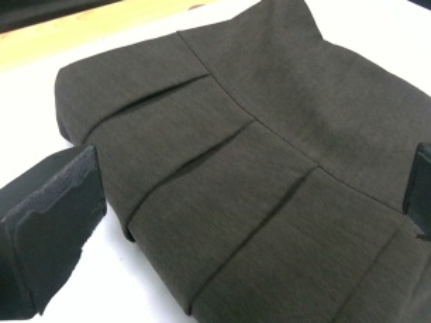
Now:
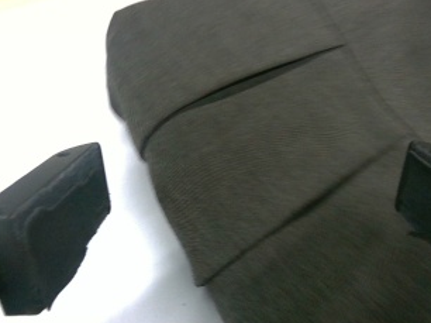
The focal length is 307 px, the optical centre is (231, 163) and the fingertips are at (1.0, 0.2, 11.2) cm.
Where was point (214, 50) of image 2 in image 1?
[126, 83]
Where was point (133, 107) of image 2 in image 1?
[74, 124]
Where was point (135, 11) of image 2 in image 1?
[73, 67]
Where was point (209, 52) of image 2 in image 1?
[122, 85]
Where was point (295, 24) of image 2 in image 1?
[177, 64]
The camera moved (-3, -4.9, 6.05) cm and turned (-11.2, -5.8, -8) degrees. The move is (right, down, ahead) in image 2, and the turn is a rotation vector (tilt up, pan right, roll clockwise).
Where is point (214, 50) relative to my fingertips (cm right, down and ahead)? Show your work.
Match in image 1: (126, 83)
Lens distortion: small
Without the rotation = (126, 83) rotated by (11.2, 5.8, 8) degrees = (170, 5)
Disparity in y = 5 - 50 = -45 px
Pixels from centre = 5 - 163 = -158 px
Depth = (focal length * move down - pixels from centre * move ahead) / disparity = (307 * (-4.9) - (-158) * 6.05) / (-45) = (-1504.3 - (-955.9)) / (-45) = -548.4 / (-45) = 12.2 cm
Right of the camera = (x - centre x) * depth / focal length = (214 - 231) * 12.2 / 307 = -0.7 cm
Down from the camera = (y - centre y) * depth / focal length = (50 - 163) * 12.2 / 307 = -4.5 cm
From the fingertips = (right, down, depth) - fingertips = (-0.7, -4.5, 12.2) - (1.0, 0.2, 11.2) = (-1.7, -4.7, 1.0) cm
Between the fingers? no
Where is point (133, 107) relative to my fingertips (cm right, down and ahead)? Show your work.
Match in image 1: (74, 124)
Lens distortion: small
Without the rotation = (74, 124) rotated by (11.2, 5.8, 8) degrees = (116, 44)
Disparity in y = 44 - 107 = -63 px
Pixels from centre = 44 - 163 = -119 px
Depth = (focal length * move down - pixels from centre * move ahead) / disparity = (307 * (-4.9) - (-119) * 6.05) / (-63) = (-1504.3 - (-719.95)) / (-63) = -784.35 / (-63) = 12.5 cm
Right of the camera = (x - centre x) * depth / focal length = (133 - 231) * 12.5 / 307 = -4.0 cm
Down from the camera = (y - centre y) * depth / focal length = (107 - 163) * 12.5 / 307 = -2.3 cm
From the fingertips = (right, down, depth) - fingertips = (-4.0, -2.3, 12.5) - (1.0, 0.2, 11.2) = (-5.0, -2.5, 1.3) cm
Between the fingers? no
